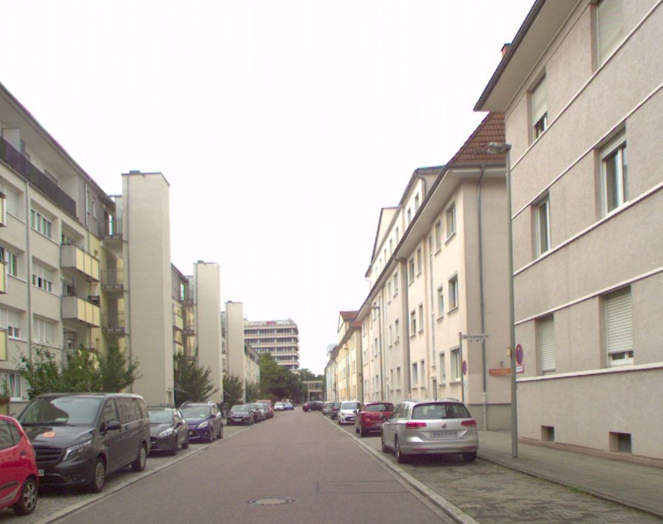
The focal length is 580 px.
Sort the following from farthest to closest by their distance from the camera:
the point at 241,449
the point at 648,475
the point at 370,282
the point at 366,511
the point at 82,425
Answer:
the point at 370,282 > the point at 241,449 > the point at 82,425 > the point at 648,475 > the point at 366,511

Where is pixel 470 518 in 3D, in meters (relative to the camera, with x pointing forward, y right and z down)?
(6.64, 1.69, 3.03)

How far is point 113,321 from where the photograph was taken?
39.7 m

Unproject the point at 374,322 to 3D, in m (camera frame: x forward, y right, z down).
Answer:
(50.24, 3.56, 5.23)

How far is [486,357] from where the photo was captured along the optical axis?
75.6 feet

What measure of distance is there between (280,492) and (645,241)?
25.6 feet

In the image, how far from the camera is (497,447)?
14846 millimetres

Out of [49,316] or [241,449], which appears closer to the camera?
[241,449]

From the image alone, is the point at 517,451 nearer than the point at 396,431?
No

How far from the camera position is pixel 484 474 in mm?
10386

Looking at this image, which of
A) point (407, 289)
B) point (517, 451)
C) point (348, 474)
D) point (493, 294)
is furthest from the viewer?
point (407, 289)

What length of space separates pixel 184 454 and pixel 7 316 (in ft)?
45.0

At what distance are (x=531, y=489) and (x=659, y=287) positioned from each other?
168 inches

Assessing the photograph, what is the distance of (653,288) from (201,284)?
54458 millimetres

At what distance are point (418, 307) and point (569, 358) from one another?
19464 mm

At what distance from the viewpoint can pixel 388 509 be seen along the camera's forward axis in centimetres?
737

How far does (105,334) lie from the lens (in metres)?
37.0

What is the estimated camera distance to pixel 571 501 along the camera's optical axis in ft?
24.9

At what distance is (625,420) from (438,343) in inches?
669

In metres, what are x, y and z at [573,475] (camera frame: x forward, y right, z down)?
(9.44, 4.05, 3.52)

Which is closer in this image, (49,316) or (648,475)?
(648,475)

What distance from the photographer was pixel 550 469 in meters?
10.3

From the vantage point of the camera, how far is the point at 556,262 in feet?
48.1
